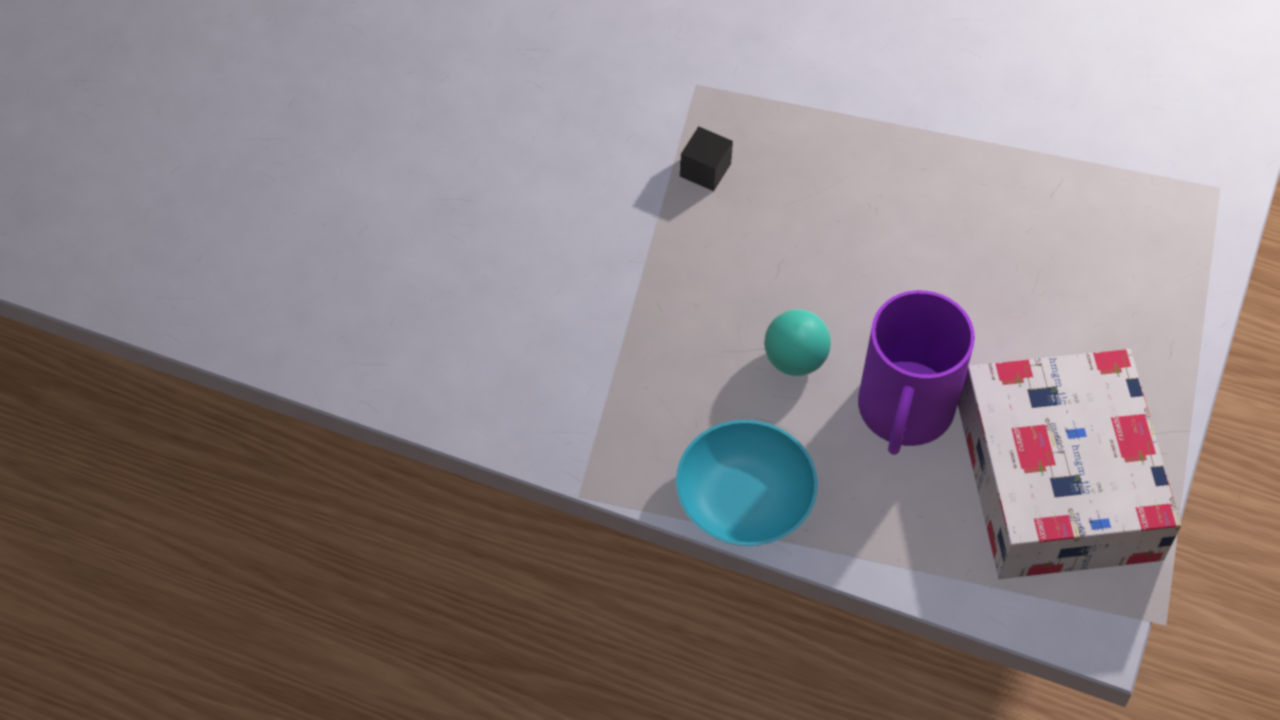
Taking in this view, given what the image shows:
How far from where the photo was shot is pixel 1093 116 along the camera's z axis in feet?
6.660

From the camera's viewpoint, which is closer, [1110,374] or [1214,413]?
[1110,374]

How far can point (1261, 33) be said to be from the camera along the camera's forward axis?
2084mm

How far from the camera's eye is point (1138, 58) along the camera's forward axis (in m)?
2.066

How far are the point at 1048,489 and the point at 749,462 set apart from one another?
0.248 m

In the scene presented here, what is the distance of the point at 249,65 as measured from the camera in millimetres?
2048

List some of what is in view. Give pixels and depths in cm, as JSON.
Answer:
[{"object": "ball", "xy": [797, 342], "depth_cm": 183.7}, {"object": "mug", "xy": [916, 347], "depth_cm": 186.4}]

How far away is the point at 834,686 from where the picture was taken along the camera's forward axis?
8.311 ft

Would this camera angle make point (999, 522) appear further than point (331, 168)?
No

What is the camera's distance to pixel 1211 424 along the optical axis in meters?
2.720

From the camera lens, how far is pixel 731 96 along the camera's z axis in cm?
203.6

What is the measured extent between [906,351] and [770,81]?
325mm

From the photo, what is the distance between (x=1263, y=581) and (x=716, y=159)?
3.403 ft

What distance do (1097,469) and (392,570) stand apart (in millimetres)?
1079

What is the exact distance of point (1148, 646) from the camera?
2.564m

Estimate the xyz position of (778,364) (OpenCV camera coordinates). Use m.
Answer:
(0.117, 0.004, 1.852)

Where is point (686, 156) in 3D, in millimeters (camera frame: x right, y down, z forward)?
(41, -181, 1957)

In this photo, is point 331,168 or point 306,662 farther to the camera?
point 306,662
